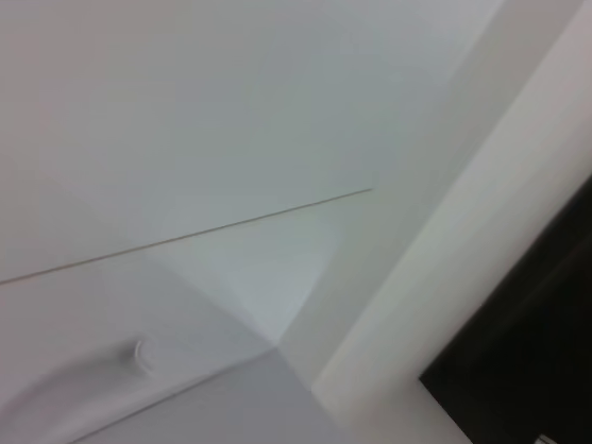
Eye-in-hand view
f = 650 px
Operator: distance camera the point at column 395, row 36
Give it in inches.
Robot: 23.8 in.
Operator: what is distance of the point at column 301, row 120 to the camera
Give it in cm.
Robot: 61.4 cm.
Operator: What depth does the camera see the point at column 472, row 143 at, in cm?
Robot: 88.4 cm.
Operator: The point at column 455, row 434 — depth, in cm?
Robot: 214.5 cm.
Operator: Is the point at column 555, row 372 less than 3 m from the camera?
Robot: Yep.
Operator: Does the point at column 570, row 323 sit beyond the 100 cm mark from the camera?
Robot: Yep.
